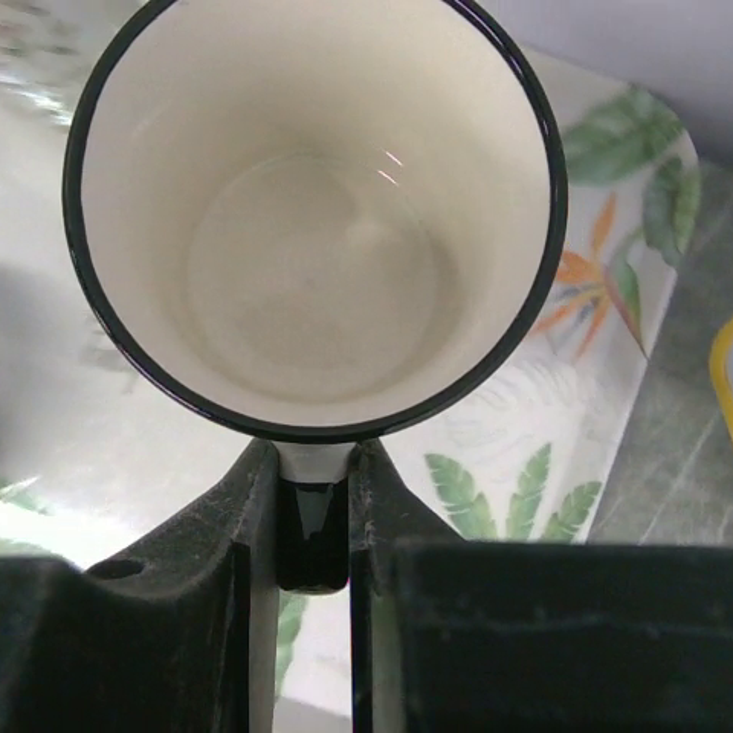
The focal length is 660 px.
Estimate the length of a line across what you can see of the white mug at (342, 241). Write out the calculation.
Physical span ~ 8.8 cm
Endpoints: (69, 241), (562, 241)
Apparent span = 562 - 69 = 493 px
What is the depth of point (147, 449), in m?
0.287
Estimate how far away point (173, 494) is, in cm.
28.7
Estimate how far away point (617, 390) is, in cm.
28.2
